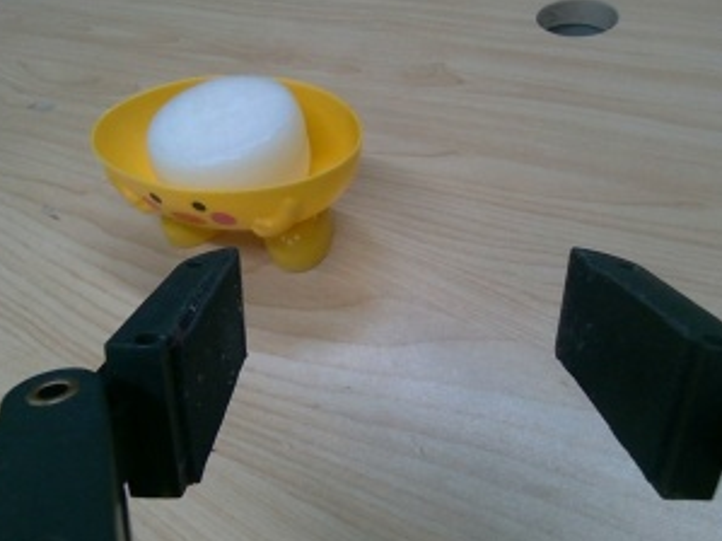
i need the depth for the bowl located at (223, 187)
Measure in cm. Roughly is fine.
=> ~20cm
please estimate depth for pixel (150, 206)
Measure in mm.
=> ~220mm
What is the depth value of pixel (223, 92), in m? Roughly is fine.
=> ~0.21m
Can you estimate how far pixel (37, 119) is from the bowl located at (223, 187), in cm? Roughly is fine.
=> ~24cm
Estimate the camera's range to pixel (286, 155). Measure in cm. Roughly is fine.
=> ~21cm
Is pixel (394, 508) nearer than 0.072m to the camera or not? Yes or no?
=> no
